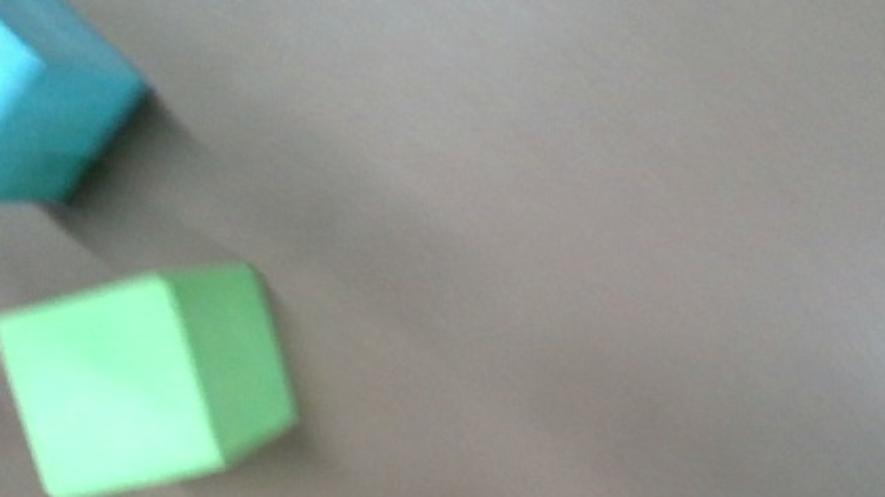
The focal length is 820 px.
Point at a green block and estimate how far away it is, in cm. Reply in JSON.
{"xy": [148, 380], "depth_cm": 24.3}
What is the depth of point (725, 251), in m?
0.28
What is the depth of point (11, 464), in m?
0.32
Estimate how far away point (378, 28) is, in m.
0.28
